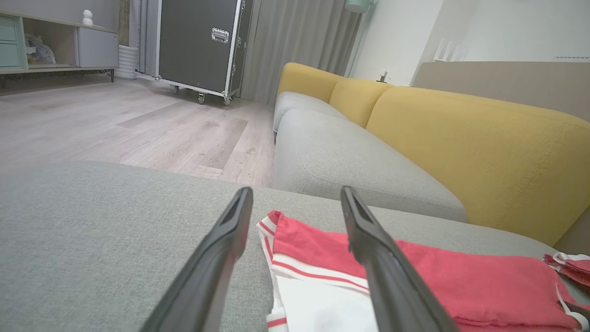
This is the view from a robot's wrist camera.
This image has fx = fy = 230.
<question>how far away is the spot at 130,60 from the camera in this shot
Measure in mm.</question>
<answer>Roughly 2475 mm</answer>
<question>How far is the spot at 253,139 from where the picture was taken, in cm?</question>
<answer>Roughly 177.1 cm</answer>
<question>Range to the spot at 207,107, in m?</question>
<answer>Roughly 2.325 m</answer>
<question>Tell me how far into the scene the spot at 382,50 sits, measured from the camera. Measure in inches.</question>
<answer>Roughly 90.1 in</answer>
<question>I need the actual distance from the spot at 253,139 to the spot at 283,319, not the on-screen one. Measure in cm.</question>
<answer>Roughly 168.5 cm</answer>
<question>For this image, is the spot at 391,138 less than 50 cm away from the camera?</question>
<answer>No</answer>
